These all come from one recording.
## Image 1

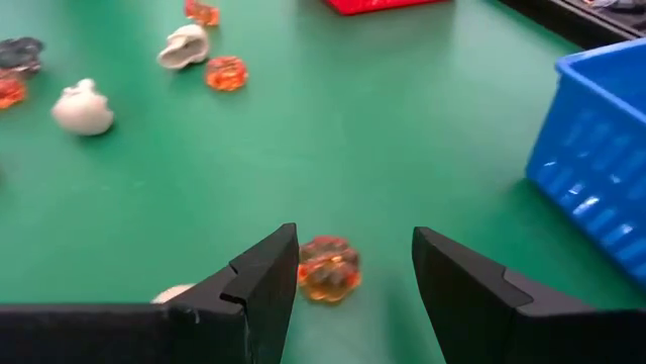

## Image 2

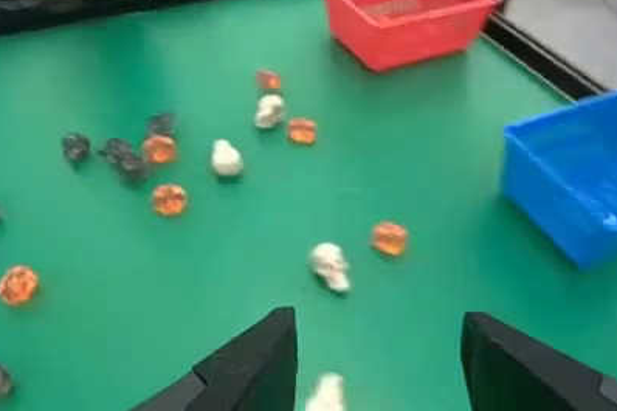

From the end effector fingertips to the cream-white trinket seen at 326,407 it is 6 inches.
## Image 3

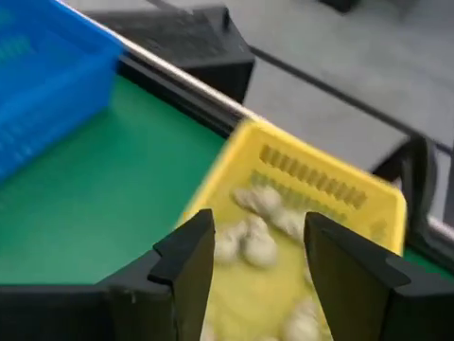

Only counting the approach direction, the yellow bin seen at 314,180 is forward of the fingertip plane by 4 inches.
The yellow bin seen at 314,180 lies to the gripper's right.
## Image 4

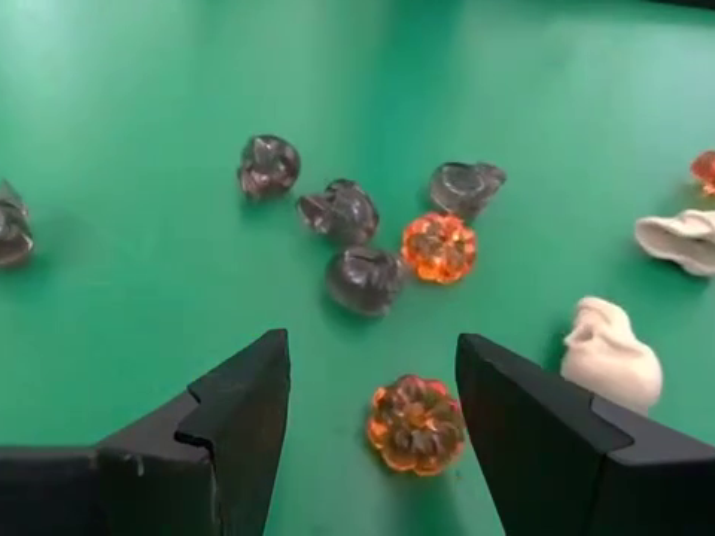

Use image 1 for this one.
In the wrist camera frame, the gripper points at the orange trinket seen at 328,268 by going down.
